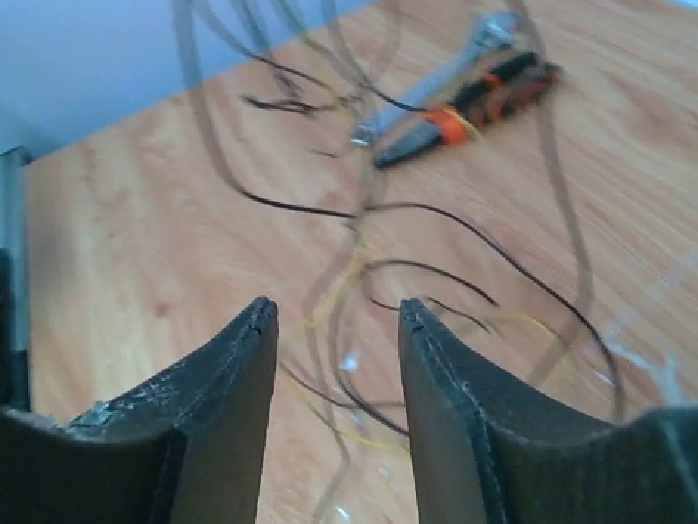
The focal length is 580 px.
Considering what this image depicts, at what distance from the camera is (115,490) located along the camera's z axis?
0.05m

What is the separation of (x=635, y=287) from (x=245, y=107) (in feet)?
1.49

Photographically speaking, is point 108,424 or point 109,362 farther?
point 109,362

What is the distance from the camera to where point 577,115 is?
0.51m

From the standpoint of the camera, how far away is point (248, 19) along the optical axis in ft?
2.42

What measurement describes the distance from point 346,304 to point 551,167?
0.676 feet

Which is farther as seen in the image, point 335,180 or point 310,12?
point 310,12

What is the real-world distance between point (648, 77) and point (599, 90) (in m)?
0.04

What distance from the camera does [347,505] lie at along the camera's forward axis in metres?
0.34

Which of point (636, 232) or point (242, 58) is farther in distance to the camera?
point (242, 58)

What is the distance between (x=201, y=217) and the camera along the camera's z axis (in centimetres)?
54.1

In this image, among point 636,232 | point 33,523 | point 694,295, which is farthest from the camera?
point 636,232

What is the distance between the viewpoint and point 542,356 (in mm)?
367

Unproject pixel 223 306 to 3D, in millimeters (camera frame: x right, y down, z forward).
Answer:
(-100, 35, 459)

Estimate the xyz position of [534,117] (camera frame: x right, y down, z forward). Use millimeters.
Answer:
(169, -132, 518)

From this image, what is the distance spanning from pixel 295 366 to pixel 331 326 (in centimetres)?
3.9

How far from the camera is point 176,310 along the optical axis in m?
0.47

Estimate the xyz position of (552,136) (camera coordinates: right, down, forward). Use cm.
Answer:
(17.7, -11.0, 49.6)

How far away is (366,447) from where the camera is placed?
35.5 centimetres

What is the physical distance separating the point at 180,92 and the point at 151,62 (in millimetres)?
55

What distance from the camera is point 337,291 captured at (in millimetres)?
442

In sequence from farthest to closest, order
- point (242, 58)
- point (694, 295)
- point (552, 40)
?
point (242, 58) → point (552, 40) → point (694, 295)

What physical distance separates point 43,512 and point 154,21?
2.479 ft
